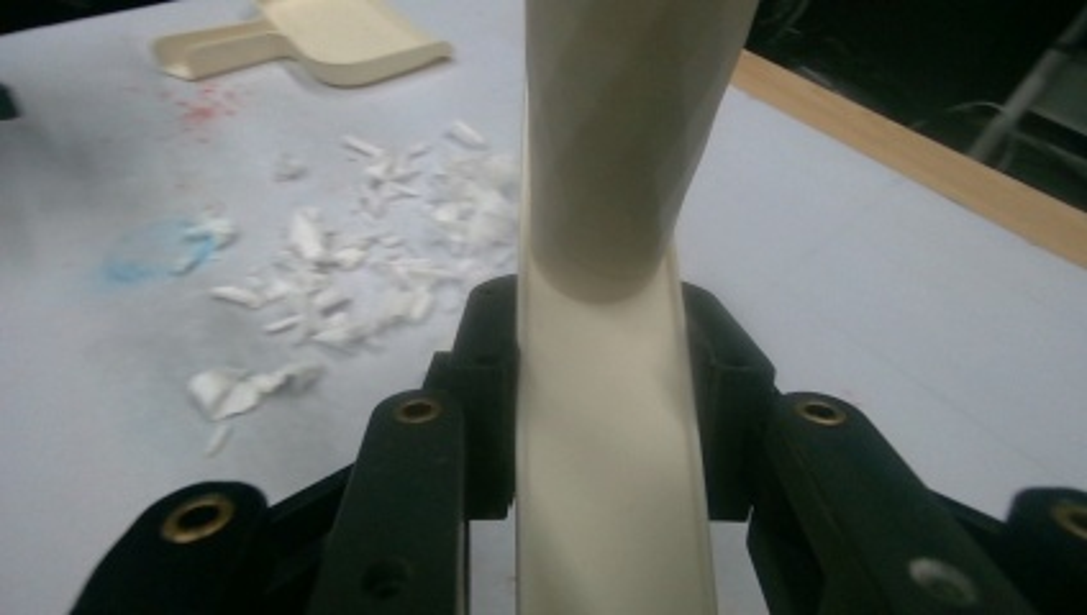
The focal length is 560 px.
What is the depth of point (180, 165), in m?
0.332
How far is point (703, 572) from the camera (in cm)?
7.1
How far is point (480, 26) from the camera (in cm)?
46.7
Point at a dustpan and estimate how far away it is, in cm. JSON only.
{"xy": [349, 39], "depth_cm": 43.8}
